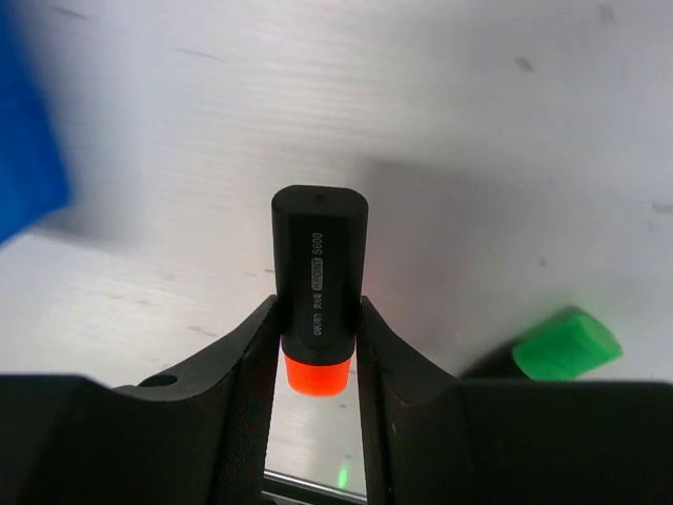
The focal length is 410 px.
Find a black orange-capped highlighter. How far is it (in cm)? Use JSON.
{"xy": [319, 258], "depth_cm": 11.5}
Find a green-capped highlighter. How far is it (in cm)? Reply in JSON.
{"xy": [566, 344], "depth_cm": 16.6}
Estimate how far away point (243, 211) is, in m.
0.172
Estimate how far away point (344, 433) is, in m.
0.261
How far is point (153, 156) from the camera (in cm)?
16.5
